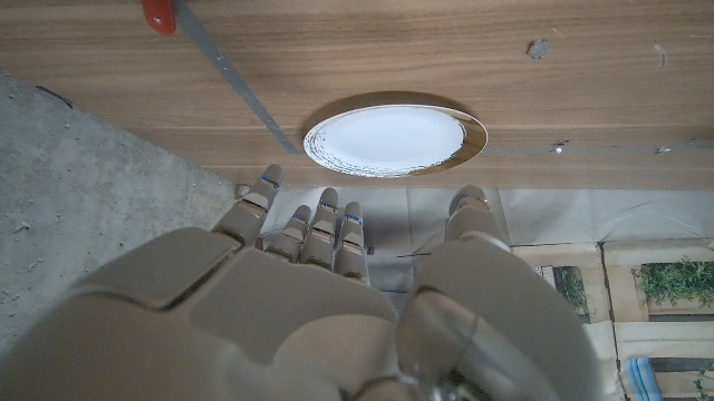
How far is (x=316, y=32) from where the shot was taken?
0.19m

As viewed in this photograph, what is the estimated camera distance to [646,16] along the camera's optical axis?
17.4cm

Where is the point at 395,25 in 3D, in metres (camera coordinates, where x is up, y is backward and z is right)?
(0.126, -0.185, 0.027)

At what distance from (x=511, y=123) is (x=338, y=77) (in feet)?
0.76

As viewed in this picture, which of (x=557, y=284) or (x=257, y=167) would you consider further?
(x=557, y=284)

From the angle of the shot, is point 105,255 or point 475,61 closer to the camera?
point 475,61

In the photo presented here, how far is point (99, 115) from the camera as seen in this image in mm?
330

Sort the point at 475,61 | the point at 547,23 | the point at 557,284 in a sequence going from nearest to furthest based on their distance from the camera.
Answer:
the point at 547,23
the point at 475,61
the point at 557,284

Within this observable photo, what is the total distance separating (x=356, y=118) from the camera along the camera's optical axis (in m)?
0.31

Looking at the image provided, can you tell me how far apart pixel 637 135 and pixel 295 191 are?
67.7 cm

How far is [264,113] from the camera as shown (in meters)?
0.31

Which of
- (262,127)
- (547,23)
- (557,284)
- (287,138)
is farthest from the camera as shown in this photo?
(557,284)

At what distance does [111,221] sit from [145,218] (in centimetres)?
5.6

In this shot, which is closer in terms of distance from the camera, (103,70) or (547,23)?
(547,23)

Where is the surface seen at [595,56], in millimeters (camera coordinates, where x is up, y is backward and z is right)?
(119, -210, 200)

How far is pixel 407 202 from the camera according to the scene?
69.4cm

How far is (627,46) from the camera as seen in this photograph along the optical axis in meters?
0.20

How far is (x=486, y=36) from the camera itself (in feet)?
0.63

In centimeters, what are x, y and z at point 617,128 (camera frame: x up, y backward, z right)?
(9.8, -32.9, 34.3)

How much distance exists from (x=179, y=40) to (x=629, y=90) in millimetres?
427

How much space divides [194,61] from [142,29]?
0.04m

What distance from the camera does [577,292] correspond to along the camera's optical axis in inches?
24.36

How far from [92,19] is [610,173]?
0.79 metres
